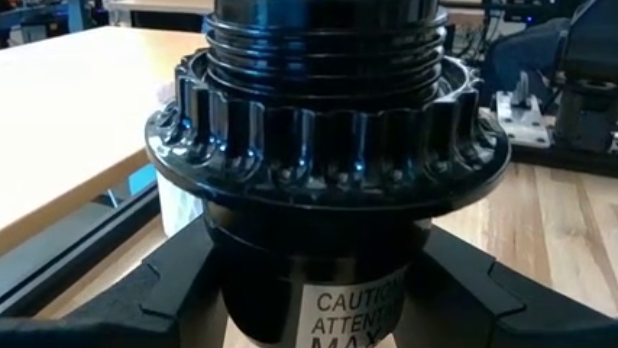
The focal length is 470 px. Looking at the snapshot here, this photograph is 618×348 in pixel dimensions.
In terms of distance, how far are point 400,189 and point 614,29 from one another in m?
0.49

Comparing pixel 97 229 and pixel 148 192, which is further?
pixel 148 192

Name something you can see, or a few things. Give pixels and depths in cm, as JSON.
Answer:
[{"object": "black socket", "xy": [326, 126], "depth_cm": 6.4}]

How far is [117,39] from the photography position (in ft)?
3.99

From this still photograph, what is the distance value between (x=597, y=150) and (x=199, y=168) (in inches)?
21.88

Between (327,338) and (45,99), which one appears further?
(45,99)

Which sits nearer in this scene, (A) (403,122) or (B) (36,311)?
(A) (403,122)

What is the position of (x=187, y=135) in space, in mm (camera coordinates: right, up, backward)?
(-19, 6, -72)

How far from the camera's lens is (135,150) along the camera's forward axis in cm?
58.3

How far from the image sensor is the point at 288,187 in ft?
0.21

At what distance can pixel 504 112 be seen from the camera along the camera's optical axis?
62.0 centimetres

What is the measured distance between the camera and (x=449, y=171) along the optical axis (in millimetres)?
70

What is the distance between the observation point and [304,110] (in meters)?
0.06

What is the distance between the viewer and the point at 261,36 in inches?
2.59

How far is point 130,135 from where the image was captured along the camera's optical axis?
2.058 feet

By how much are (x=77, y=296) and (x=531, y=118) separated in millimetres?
542

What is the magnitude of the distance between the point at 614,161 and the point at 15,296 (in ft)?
1.84

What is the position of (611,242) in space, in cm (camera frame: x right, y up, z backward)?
(24.8, -5.6, -41.0)
